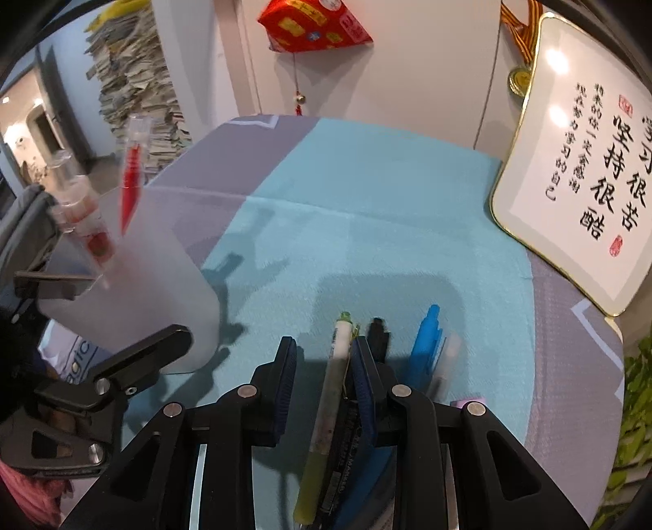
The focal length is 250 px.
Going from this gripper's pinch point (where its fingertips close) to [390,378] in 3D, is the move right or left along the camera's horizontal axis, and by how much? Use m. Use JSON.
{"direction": "right", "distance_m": 0.024}

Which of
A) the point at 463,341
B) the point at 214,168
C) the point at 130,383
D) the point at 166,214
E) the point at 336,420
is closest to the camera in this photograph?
the point at 130,383

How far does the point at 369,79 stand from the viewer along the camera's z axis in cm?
37.8

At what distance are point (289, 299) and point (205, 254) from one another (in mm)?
82

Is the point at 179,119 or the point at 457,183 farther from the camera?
the point at 179,119

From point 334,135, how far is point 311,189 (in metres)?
0.114

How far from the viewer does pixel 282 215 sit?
197mm

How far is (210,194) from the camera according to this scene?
221 millimetres

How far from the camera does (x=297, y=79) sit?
42.9cm

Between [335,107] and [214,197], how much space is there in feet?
1.340

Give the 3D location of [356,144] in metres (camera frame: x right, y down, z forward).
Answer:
(0.036, -0.153, 0.257)

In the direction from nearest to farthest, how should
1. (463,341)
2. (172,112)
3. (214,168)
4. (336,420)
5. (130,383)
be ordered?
(130,383) → (336,420) → (463,341) → (214,168) → (172,112)

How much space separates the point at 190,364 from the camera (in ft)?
0.408

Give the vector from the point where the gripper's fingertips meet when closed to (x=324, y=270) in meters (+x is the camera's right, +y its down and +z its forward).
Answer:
(-0.001, -0.041, 0.037)

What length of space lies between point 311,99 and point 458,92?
32.1 cm

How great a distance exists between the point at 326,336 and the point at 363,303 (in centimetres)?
3.0

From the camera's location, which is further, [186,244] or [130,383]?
[186,244]

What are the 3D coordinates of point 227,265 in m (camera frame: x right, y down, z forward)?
(-0.071, -0.009, 0.173)

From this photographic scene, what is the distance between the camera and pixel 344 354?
13.2 centimetres

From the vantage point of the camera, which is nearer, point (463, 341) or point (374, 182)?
point (463, 341)

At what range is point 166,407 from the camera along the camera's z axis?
6.3cm

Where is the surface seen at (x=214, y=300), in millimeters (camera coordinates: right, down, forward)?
(-69, 14, 147)

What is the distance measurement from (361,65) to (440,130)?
8.15 inches

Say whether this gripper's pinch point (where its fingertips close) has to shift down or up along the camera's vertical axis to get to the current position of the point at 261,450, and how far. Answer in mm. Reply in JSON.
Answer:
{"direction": "down", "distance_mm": 55}

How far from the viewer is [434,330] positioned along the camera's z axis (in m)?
0.133

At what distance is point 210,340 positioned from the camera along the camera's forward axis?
0.432ft

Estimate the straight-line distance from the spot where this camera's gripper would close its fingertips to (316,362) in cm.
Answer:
1.3
